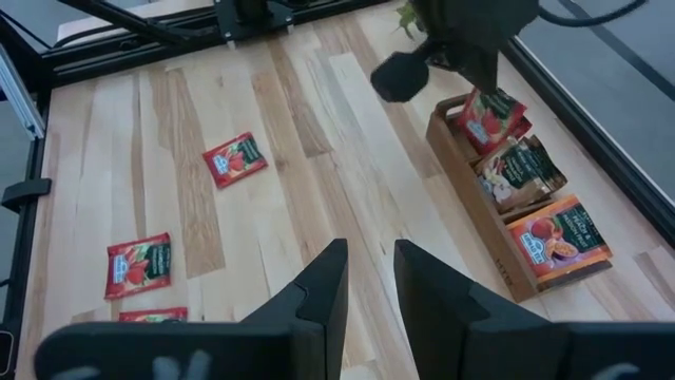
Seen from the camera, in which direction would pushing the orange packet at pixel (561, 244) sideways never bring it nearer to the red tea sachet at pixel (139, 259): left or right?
Right.

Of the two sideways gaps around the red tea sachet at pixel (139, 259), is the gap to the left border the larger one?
No.

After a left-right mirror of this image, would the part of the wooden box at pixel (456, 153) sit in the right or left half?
Left.

